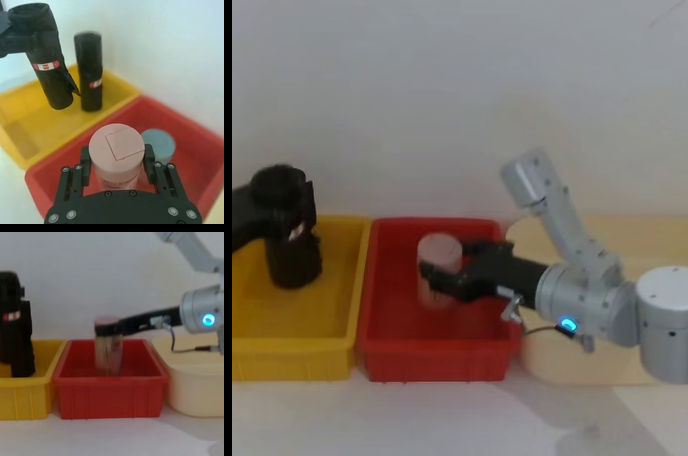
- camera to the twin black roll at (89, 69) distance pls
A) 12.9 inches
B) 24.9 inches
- A
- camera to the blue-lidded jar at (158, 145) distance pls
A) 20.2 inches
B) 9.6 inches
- B
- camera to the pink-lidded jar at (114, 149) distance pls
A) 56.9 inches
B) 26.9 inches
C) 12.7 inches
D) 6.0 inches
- D
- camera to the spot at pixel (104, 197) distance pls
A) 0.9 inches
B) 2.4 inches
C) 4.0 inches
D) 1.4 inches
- C
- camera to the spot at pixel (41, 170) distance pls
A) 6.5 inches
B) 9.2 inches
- B
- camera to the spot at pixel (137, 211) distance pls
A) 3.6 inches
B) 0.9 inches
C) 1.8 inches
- A
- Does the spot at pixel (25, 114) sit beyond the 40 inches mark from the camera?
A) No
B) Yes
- A
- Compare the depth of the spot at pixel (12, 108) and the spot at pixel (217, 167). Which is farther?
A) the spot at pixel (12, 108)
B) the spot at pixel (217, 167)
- A
